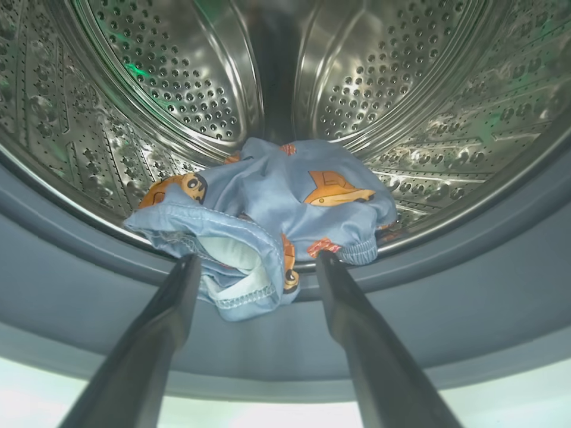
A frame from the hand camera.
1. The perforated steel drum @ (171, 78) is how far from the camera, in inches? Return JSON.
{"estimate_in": 14.5}
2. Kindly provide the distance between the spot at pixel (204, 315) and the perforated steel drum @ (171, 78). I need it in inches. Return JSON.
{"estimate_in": 13.0}
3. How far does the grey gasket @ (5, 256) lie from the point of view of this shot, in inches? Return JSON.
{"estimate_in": 4.5}
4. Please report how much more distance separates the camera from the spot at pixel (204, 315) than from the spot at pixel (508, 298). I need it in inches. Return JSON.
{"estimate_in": 1.3}
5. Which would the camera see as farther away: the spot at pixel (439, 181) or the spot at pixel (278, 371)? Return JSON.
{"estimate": "spot at pixel (439, 181)"}
